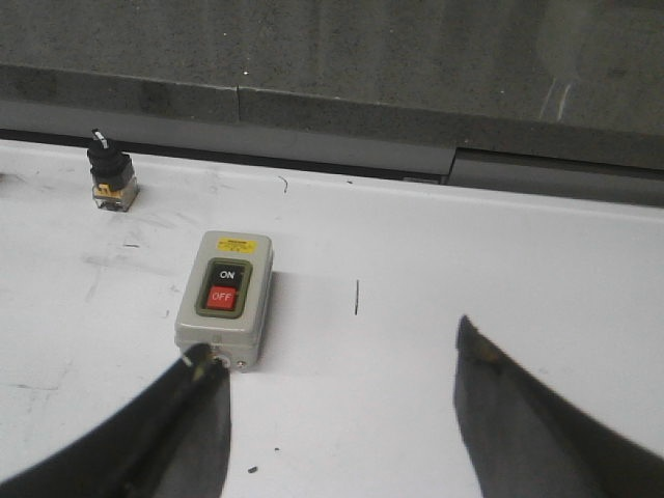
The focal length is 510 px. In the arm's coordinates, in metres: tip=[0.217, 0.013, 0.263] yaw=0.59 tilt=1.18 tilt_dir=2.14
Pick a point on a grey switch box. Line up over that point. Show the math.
Grey switch box: at (224, 300)
Where the gripper would land: below the picture
Offset right in the picture ≈ -0.071 m
Offset up in the picture ≈ 0.170 m
Picture right, in the arm's axes = (cos(yaw), sin(yaw)) = (cos(0.59), sin(0.59)) = (0.831, 0.556)
Picture up, in the arm's axes = (-sin(yaw), cos(yaw)) = (-0.556, 0.831)
Move = offset right × picture right + offset up × picture up = -0.071 × (0.831, 0.556) + 0.170 × (-0.556, 0.831) = (-0.154, 0.102) m
Target = tip + move = (0.217, 0.013) + (-0.154, 0.102) = (0.063, 0.115) m
Distance to move = √((-0.154)² + 0.102²) = 0.185 m
Lined up to begin with (within 0.02 m)? 0.185 ≥ 0.02, so no
